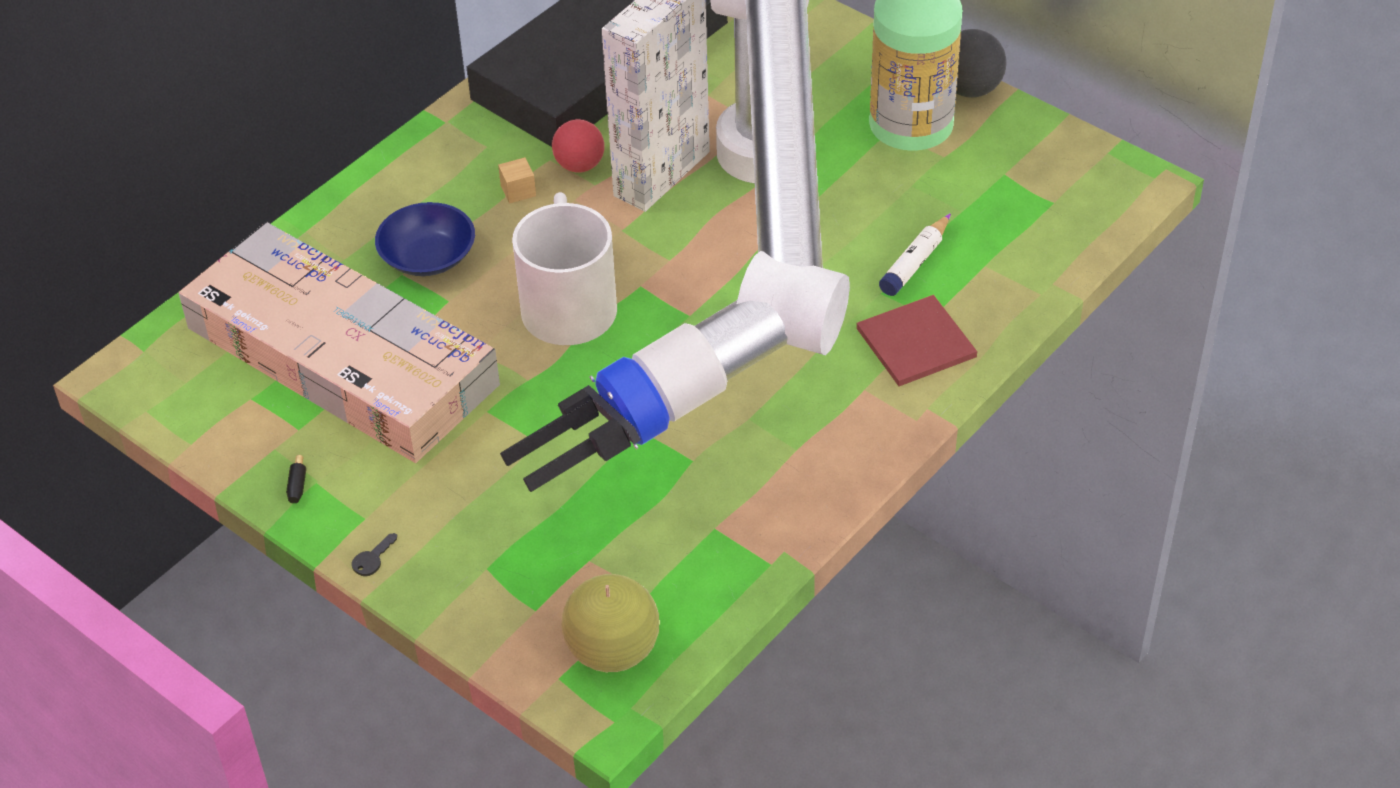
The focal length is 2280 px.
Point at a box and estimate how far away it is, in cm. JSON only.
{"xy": [341, 340], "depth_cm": 169.4}
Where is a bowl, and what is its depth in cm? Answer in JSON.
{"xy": [425, 238], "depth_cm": 181.8}
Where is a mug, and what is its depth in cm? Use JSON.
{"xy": [565, 292], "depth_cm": 169.9}
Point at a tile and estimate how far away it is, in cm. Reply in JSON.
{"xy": [916, 340], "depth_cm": 172.7}
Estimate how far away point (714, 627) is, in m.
1.56
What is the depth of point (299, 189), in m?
2.38
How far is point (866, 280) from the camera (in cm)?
178.1
